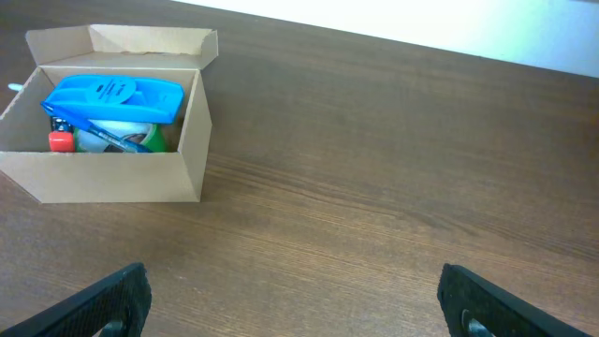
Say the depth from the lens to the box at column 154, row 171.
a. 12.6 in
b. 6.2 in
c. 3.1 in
a
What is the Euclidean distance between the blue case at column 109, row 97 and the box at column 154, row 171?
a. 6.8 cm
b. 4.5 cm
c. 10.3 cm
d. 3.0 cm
c
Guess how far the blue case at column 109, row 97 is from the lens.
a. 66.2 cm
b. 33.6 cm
b
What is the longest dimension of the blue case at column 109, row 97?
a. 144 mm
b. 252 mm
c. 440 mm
a
